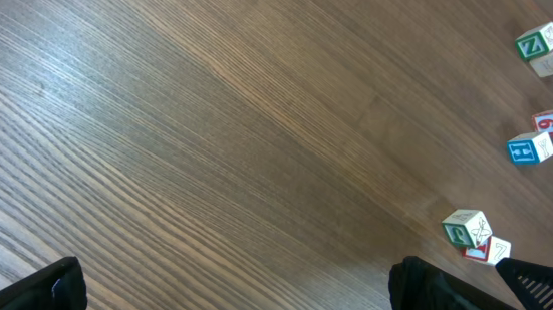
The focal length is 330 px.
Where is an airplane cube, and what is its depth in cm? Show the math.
Location: (466, 225)
Edges: (458, 210), (476, 247)
Size in the image = sqrt((476 - 458)^2 + (247 - 210)^2) = 41 px
Actual size: about 4.3 cm
Distance from the camera = focal length * actual size / size in the image = 330 * 4.3 / 41 = 34.6 cm
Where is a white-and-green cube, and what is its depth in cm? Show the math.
Location: (539, 39)
Edges: (532, 29), (543, 54)
Size in the image = sqrt((543 - 532)^2 + (54 - 29)^2) = 27 px
Actual size: about 3.6 cm
Distance from the camera = focal length * actual size / size in the image = 330 * 3.6 / 27 = 44.0 cm
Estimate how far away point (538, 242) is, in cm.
41.0
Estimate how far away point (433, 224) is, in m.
0.366
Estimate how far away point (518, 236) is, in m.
0.402
